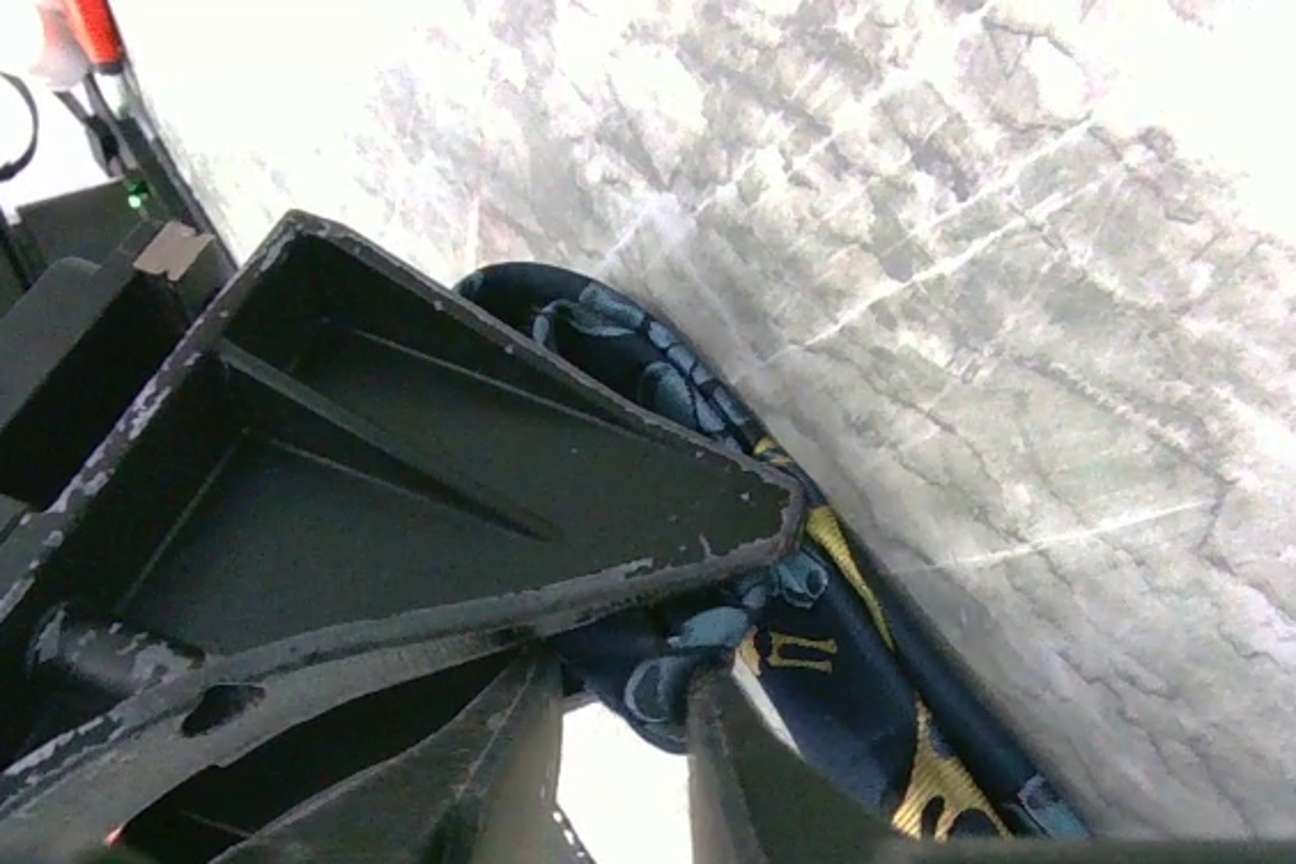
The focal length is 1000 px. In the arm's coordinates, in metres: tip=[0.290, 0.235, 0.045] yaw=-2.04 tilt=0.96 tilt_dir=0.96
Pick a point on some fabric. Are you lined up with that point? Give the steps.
Fabric: at (888, 718)
Where the gripper would land, going straight down: (796, 578)
Error right in the picture ≈ 0.029 m
Error up in the picture ≈ 0.000 m
Picture right, in the arm's axes = (cos(yaw), sin(yaw)) = (cos(-2.04), sin(-2.04)) = (-0.452, -0.892)
Picture up, in the arm's axes = (-sin(yaw), cos(yaw)) = (0.892, -0.452)
Move = error right × picture right + error up × picture up = 0.029 × (-0.452, -0.892) + 0.000 × (0.892, -0.452) = (-0.013, -0.026) m
New position = tip + move = (0.290, 0.235) + (-0.013, -0.026) = (0.277, 0.209) m
Distance to move = √((-0.013)² + (-0.026)²) = 0.029 m
Lined up (within 0.02 m)? 0.029 ≥ 0.02, so no
